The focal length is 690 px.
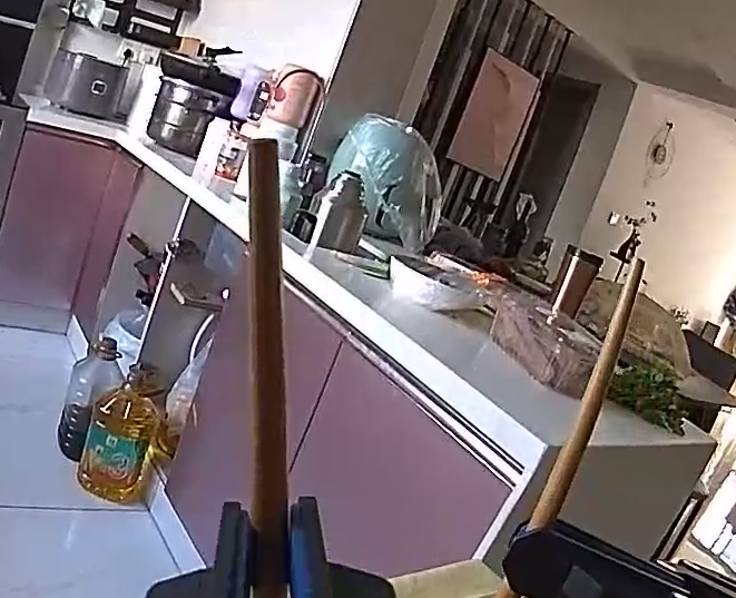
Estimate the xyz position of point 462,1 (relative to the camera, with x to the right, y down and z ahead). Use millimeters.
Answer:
(551, -1602, 3458)

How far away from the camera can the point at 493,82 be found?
3733 mm

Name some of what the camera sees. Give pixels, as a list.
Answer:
- wooden chopstick (266, 337)

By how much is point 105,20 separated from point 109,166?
2.327 feet

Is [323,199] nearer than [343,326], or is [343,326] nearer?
[343,326]

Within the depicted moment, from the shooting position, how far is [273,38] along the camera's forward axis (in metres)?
2.092

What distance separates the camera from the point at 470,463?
860 mm

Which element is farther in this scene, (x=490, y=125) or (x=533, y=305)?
(x=490, y=125)

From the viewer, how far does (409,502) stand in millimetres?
932

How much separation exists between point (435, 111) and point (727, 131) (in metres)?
2.910

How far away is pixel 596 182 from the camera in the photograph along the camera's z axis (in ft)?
15.282

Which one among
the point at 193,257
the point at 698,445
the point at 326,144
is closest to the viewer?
the point at 698,445

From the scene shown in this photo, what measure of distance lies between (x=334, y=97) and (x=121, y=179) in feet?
2.618

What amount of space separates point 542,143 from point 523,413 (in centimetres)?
378.4

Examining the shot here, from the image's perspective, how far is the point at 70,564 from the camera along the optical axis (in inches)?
52.39

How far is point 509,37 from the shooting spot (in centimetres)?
371.9

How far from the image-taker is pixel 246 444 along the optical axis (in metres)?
1.304

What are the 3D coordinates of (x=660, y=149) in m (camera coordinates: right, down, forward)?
(2.185, -1.108, 4.675)
